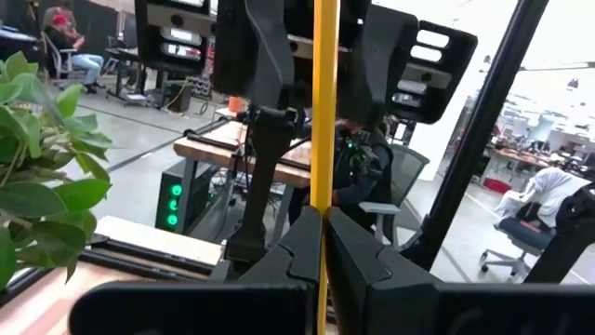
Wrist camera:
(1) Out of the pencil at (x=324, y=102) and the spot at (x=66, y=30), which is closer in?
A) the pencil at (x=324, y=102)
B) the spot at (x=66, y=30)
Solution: A
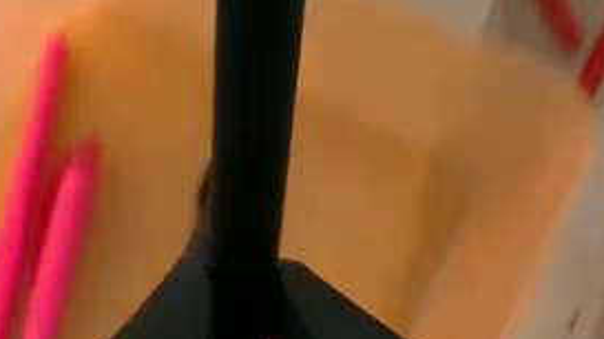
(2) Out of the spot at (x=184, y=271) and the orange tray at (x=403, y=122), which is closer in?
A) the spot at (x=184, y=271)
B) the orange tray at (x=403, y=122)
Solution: A
